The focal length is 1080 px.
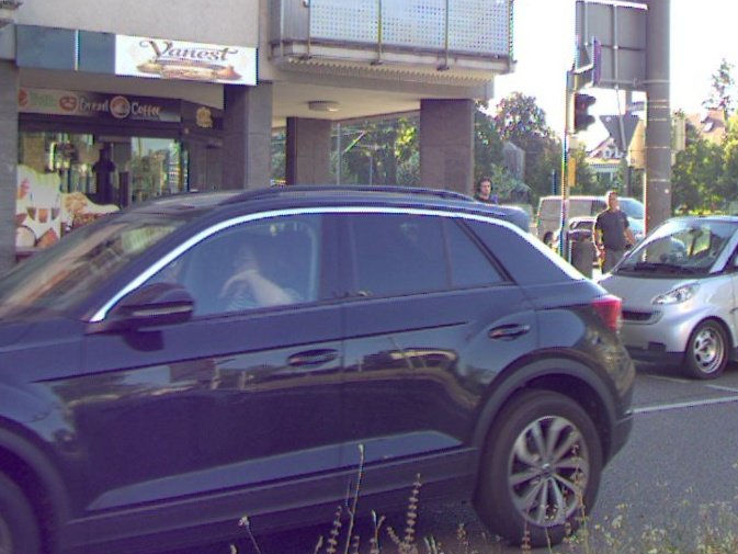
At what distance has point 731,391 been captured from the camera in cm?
900

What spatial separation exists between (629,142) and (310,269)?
1604 centimetres

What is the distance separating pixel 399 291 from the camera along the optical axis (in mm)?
4604

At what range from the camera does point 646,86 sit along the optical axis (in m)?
19.2

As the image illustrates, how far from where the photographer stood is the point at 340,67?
15.7 metres

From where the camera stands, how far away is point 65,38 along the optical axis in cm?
1348

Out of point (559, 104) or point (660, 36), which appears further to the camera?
point (660, 36)

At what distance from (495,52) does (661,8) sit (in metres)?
4.91

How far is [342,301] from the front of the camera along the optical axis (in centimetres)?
443

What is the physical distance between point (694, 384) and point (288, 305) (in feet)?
19.8

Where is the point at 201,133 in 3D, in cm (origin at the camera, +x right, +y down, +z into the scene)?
(-294, -242, 1869)

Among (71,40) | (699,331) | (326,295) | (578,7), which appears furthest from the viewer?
(578,7)

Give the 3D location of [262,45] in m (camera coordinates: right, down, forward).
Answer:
(-1.50, -3.12, 14.94)

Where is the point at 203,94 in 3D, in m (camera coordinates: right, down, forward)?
(-2.85, -3.01, 18.31)

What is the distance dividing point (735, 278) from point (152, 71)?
8.65 meters

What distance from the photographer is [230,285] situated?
13.0ft

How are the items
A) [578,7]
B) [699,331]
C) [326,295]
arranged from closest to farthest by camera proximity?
[326,295] < [699,331] < [578,7]

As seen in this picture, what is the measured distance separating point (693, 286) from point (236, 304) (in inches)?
293

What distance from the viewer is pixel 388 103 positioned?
19508 millimetres

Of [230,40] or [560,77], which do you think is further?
[560,77]

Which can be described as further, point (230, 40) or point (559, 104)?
point (559, 104)

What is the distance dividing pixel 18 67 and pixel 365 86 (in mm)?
5190

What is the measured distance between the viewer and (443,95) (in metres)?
17.1
